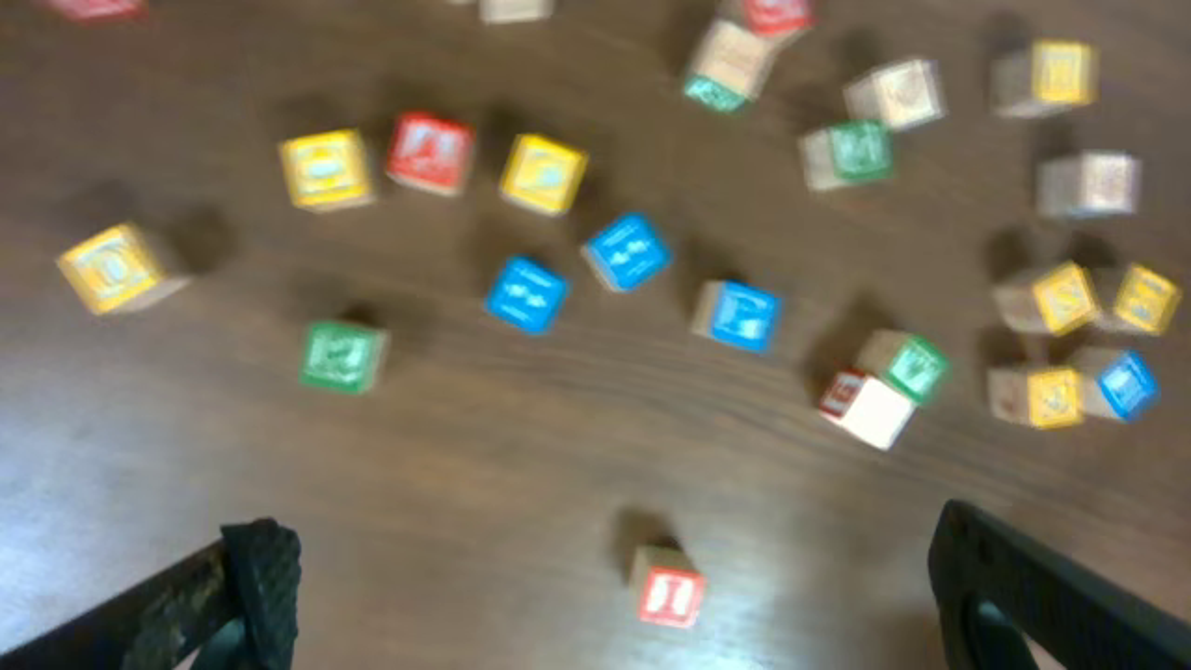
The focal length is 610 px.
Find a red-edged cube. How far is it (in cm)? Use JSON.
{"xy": [432, 142], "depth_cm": 28.9}
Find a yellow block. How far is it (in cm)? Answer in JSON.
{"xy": [1147, 298], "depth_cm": 35.2}
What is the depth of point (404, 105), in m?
0.32
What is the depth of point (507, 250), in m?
0.33
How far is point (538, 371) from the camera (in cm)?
33.7
